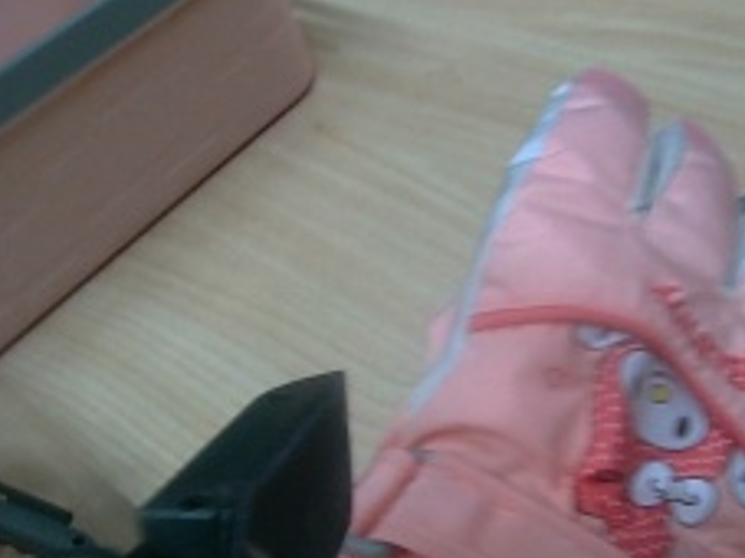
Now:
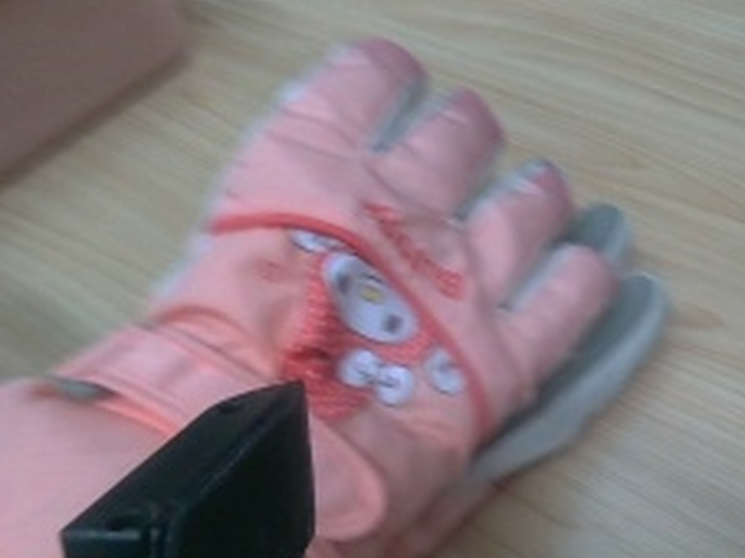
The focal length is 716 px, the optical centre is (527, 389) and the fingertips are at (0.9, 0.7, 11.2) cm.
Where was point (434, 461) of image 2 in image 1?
out of view
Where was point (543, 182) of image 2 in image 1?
out of view
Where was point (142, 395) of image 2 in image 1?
[445, 554]
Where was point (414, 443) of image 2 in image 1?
out of view
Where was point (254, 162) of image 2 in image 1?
[514, 240]
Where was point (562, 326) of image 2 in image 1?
out of view
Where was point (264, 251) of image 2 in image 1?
[544, 353]
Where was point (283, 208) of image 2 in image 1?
[564, 299]
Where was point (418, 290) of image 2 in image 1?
[708, 383]
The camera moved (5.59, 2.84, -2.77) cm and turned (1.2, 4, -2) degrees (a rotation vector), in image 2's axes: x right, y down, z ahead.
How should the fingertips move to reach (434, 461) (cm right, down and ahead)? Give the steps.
Match in image 1: out of view, so can't triangulate
Depth by eye: about 17.8 cm
Right of the camera = (x - centre x) * depth / focal length = (434 - 527) * 17.8 / 716 = -2.3 cm
Down from the camera = (y - centre y) * depth / focal length = (461 - 389) * 17.8 / 716 = 1.8 cm
From the fingertips = (right, down, depth) - fingertips = (-2.3, 1.8, 17.8) - (0.9, 0.7, 11.2) = (-3.2, 1.1, 6.6) cm
Between the fingers? no
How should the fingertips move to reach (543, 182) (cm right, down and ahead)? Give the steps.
Match in image 1: out of view, so can't triangulate
Depth by eye: about 23.1 cm
Right of the camera = (x - centre x) * depth / focal length = (543 - 527) * 23.1 / 716 = 0.5 cm
Down from the camera = (y - centre y) * depth / focal length = (182 - 389) * 23.1 / 716 = -6.7 cm
From the fingertips = (right, down, depth) - fingertips = (0.5, -6.7, 23.1) - (0.9, 0.7, 11.2) = (-0.4, -7.4, 11.9) cm
Between the fingers? no
